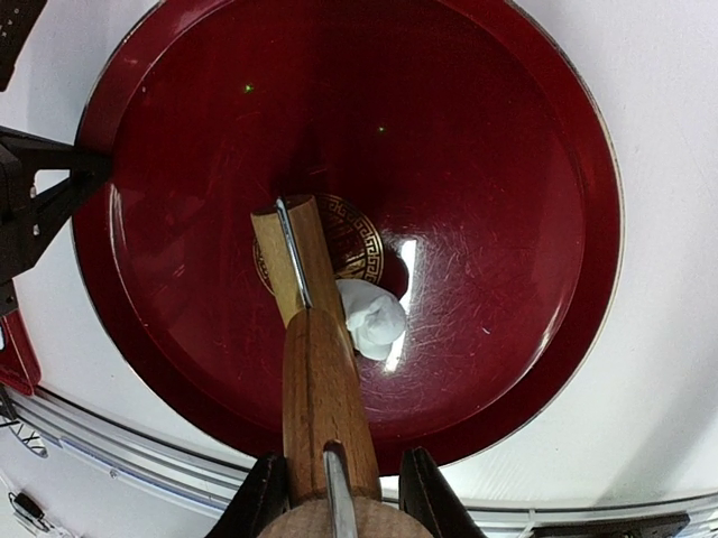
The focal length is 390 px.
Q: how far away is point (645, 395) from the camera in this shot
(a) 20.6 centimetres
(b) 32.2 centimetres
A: a
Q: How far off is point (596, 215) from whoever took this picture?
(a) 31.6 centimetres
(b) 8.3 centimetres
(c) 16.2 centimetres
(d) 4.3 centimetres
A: c
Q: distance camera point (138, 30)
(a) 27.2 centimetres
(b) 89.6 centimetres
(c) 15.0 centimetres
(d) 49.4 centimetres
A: c
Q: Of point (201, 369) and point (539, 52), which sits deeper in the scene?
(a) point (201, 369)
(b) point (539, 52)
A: a
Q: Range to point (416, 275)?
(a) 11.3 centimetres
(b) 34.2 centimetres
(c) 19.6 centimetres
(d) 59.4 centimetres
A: c
